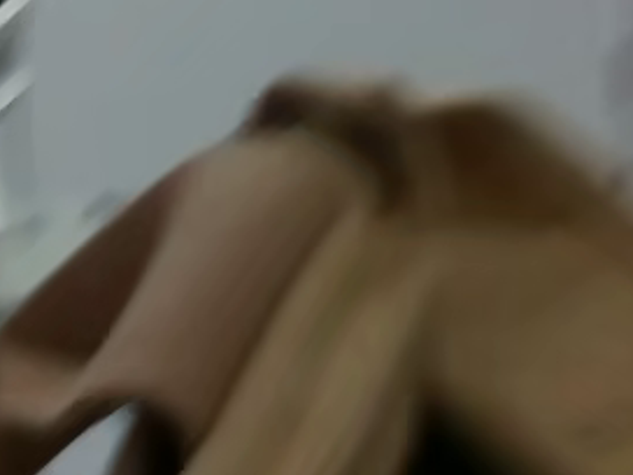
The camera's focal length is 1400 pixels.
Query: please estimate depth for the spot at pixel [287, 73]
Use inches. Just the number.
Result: 36.6
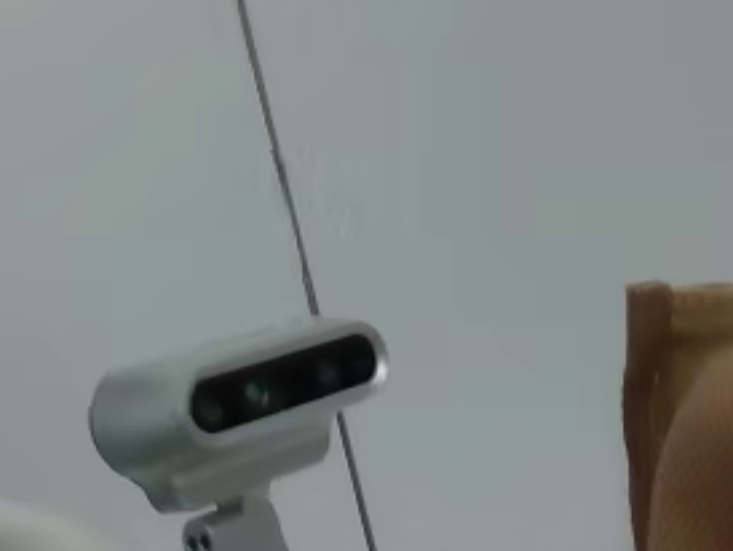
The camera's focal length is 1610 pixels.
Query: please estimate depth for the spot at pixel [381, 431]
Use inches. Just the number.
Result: 38.5
